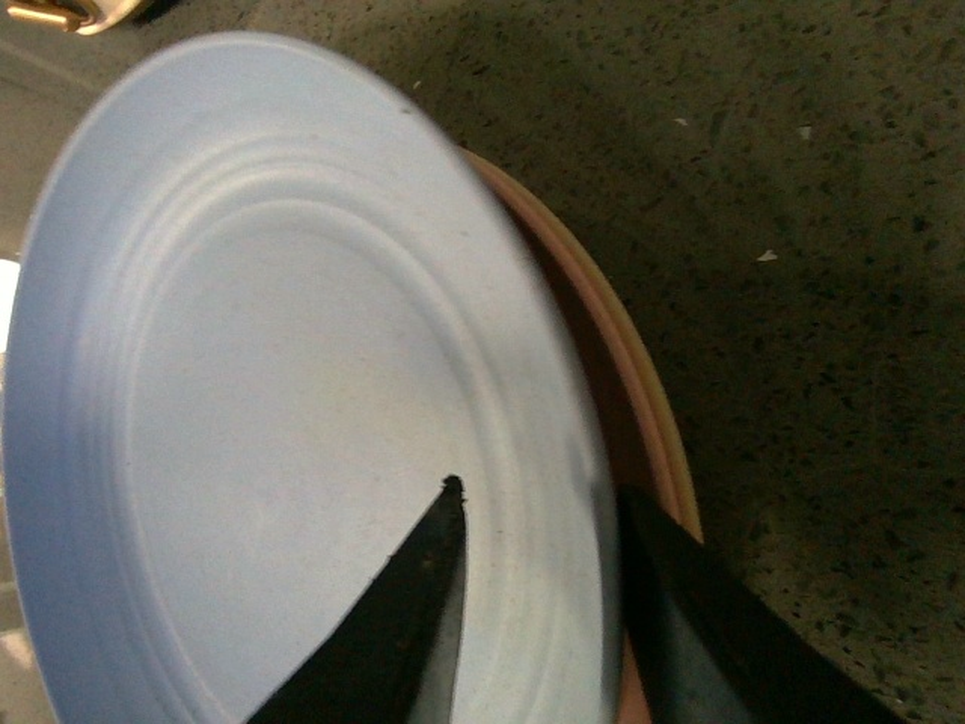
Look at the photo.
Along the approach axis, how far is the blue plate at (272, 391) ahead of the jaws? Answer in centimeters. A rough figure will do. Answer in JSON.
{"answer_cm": 7}
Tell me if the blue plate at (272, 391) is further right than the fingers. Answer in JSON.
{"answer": false}
